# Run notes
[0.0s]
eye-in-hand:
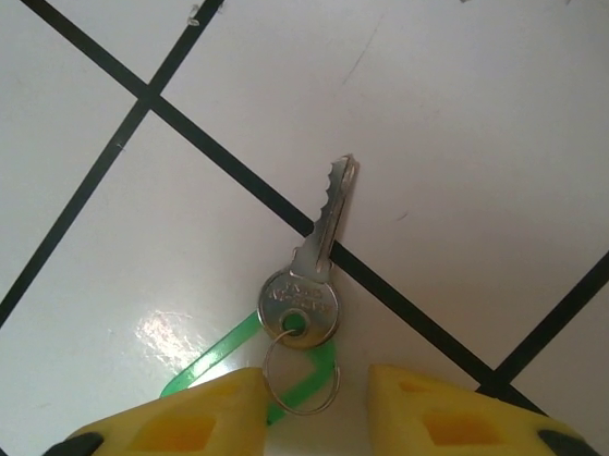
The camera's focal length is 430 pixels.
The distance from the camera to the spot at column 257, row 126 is 9.6 cm.
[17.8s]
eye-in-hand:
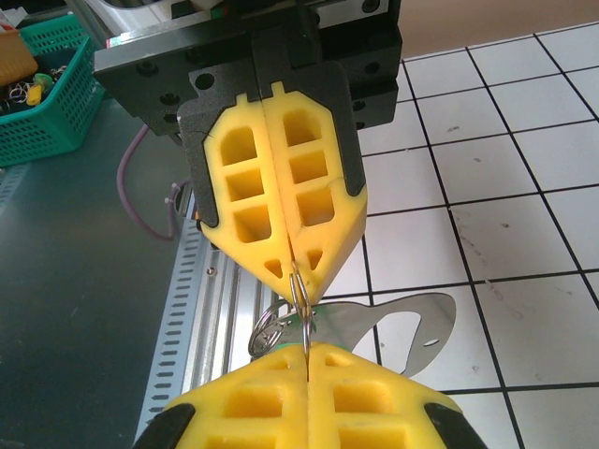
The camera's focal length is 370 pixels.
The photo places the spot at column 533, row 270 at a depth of 35.9 cm.
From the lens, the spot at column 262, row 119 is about 11.0 cm away.
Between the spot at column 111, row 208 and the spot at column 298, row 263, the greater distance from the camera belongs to the spot at column 111, row 208.
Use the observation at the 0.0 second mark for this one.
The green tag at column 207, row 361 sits 10.1 cm from the camera.
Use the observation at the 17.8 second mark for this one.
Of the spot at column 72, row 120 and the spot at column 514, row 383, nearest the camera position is the spot at column 514, row 383.
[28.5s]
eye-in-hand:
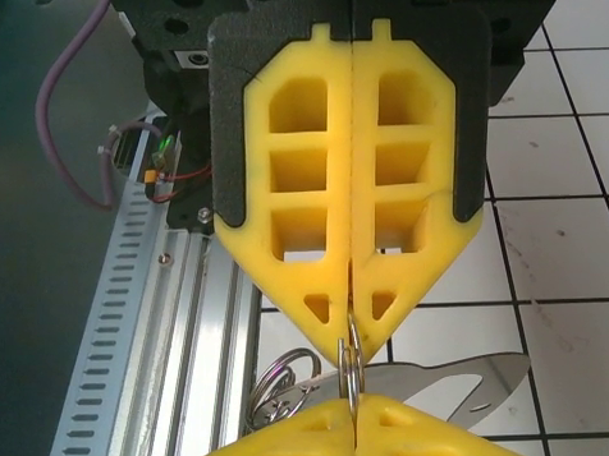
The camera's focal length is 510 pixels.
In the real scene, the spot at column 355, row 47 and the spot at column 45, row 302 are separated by 40.4 cm, point to point.
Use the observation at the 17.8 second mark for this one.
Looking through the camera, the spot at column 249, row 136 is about 11.4 cm away.
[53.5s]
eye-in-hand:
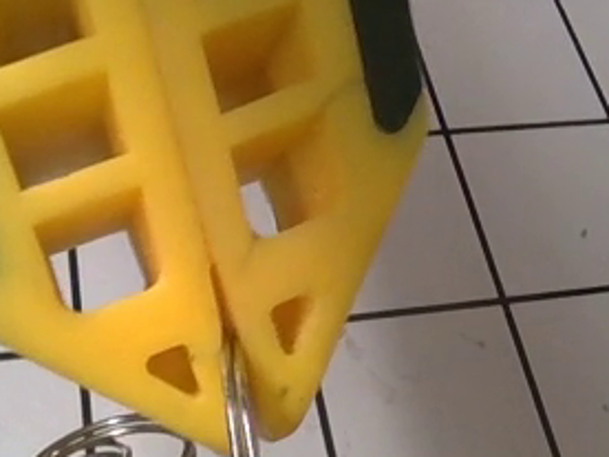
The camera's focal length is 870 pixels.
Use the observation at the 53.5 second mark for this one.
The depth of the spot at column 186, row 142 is 8.1 cm.
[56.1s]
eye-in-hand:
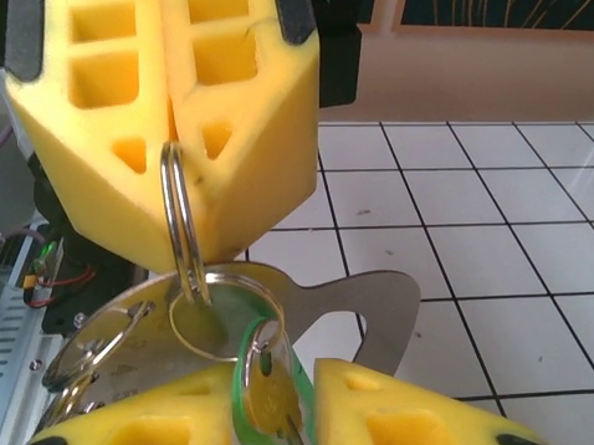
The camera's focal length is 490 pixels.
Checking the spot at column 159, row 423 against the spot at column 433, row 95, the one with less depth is the spot at column 159, row 423.
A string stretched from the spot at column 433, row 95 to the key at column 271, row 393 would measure 74.1 cm.
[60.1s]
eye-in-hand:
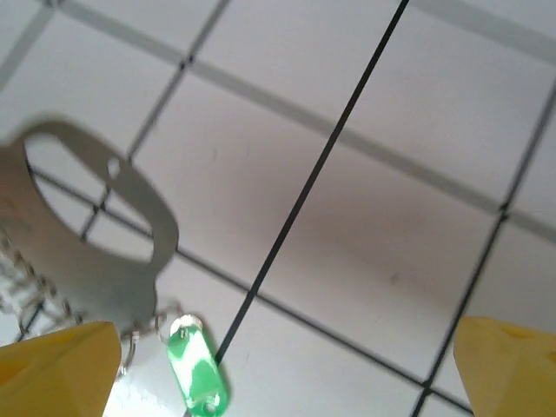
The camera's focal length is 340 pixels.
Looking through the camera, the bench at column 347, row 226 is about 18.5 cm away.
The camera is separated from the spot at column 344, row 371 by 17.3 cm.
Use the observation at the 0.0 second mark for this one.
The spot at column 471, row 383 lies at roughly 9.0 cm from the camera.
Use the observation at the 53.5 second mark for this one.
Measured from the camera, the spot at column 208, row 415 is 8.7 cm away.
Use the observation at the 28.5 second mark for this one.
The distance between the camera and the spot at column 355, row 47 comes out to 9.1 cm.
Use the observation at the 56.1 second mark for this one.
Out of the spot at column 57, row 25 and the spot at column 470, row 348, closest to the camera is the spot at column 57, row 25.
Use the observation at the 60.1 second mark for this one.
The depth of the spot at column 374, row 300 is 17.8 cm.
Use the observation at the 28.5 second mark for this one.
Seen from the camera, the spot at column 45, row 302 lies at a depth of 41.9 cm.
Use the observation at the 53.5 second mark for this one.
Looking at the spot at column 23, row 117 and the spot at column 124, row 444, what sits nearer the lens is the spot at column 23, row 117.
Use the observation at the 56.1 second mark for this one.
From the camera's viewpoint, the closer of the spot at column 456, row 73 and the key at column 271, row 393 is the key at column 271, row 393.
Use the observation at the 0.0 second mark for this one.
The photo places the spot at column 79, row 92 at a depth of 10.3 cm.
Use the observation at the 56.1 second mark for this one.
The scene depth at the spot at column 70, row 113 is 7.1 cm.
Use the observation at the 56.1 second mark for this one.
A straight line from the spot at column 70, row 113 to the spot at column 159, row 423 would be 4.7 cm long.
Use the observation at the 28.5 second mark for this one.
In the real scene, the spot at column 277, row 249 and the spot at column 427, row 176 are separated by 3.3 cm, point to point.
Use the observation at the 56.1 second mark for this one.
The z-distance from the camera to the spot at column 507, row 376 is 43.7 cm.
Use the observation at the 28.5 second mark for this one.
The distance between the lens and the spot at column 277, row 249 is 10.2 cm.
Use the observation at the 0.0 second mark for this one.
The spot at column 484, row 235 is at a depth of 8.8 cm.
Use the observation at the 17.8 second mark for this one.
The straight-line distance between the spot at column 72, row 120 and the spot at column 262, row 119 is 64.4 cm.
